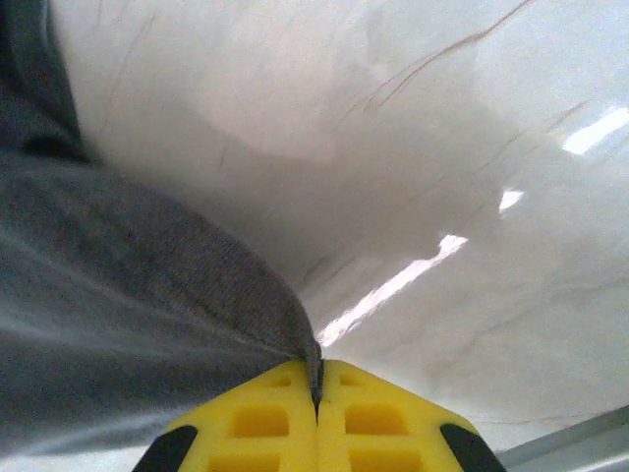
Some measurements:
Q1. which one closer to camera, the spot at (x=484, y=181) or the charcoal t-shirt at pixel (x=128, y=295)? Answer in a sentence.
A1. Depth-wise, of the spot at (x=484, y=181) and the charcoal t-shirt at pixel (x=128, y=295), the nearer is the spot at (x=484, y=181).

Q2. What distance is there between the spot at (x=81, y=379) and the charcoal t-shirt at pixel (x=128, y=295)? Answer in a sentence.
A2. In the real scene, the spot at (x=81, y=379) and the charcoal t-shirt at pixel (x=128, y=295) are separated by 2.3 inches, point to point.

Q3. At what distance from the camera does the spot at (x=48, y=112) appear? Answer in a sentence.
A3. The depth of the spot at (x=48, y=112) is 4.9 inches.

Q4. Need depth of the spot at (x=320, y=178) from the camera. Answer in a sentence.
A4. The spot at (x=320, y=178) is at a depth of 4.4 inches.

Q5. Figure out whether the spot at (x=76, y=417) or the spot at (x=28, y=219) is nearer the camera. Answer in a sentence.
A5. Of the spot at (x=28, y=219) and the spot at (x=76, y=417), the lower depth value goes to the spot at (x=28, y=219).

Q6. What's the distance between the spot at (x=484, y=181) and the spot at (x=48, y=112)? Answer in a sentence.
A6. Going straight from the spot at (x=484, y=181) to the spot at (x=48, y=112) covers 5.3 inches.

